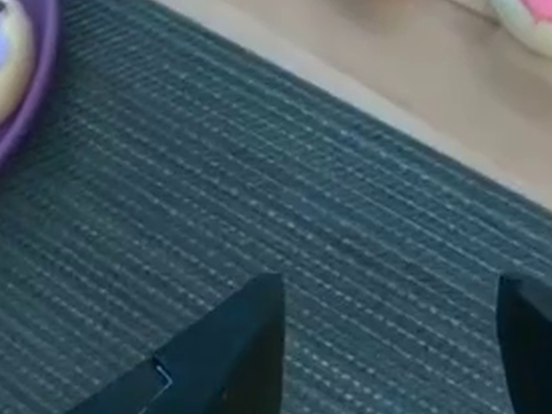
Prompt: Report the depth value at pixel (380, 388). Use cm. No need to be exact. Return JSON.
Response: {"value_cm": 28}

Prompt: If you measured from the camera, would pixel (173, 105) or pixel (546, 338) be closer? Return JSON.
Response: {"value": "pixel (546, 338)"}

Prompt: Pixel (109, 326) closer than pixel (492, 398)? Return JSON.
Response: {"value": false}

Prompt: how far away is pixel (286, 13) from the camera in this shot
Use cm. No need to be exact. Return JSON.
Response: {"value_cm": 32}

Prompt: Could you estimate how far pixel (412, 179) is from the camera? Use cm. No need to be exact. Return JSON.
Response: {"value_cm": 29}

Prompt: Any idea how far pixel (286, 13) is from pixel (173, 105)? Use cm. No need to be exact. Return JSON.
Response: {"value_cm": 7}

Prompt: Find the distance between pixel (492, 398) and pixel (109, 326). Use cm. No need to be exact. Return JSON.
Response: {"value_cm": 18}

